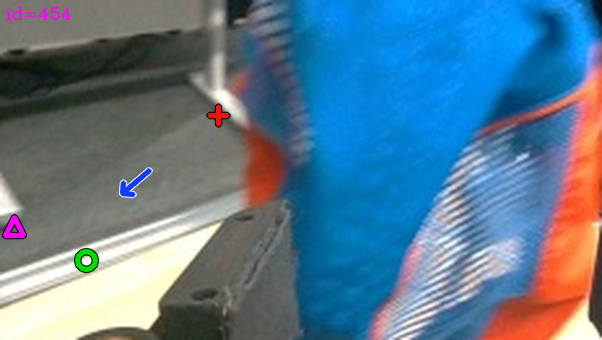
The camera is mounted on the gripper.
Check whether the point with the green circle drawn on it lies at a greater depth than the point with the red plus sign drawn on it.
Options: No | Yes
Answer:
No
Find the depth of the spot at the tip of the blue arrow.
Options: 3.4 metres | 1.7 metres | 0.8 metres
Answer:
1.7 metres
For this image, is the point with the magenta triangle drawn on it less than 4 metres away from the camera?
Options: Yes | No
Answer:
Yes
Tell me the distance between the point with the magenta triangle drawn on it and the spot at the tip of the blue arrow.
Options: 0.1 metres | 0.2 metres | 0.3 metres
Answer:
0.3 metres
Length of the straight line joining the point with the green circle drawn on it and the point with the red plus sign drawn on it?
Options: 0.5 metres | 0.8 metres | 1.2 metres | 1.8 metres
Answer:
0.8 metres
